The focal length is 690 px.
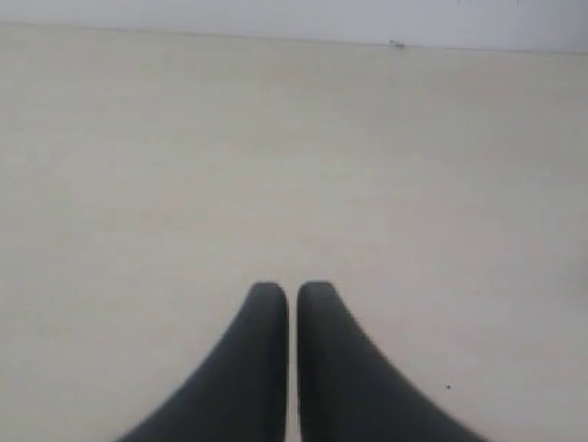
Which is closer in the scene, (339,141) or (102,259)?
(102,259)

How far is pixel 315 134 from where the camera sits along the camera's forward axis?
1.773ft

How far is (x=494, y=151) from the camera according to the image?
0.522 meters

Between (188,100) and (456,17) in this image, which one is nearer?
(188,100)

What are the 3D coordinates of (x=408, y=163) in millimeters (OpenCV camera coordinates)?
(84, -43, 508)

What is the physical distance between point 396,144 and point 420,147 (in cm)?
1.8

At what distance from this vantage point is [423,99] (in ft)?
1.934

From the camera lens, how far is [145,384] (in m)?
0.345

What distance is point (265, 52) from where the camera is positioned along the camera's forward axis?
0.664 m

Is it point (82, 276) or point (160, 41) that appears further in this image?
point (160, 41)

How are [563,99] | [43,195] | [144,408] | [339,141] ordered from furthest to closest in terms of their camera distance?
[563,99], [339,141], [43,195], [144,408]

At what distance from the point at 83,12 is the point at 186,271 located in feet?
1.325

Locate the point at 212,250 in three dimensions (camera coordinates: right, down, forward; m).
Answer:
(-0.050, 0.018, 0.428)

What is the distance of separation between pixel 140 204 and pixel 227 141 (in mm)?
98

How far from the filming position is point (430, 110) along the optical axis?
57.3cm

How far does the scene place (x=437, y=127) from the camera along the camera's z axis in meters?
0.551

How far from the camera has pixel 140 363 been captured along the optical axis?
0.356 meters

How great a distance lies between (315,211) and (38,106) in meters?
0.266

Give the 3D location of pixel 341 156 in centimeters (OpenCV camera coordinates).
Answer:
(3.6, -4.8, 51.5)

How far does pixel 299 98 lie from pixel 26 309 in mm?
298

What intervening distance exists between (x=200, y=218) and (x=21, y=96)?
0.239 m

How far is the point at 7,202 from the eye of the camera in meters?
0.463

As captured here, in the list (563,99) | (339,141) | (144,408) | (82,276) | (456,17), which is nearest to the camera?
(144,408)
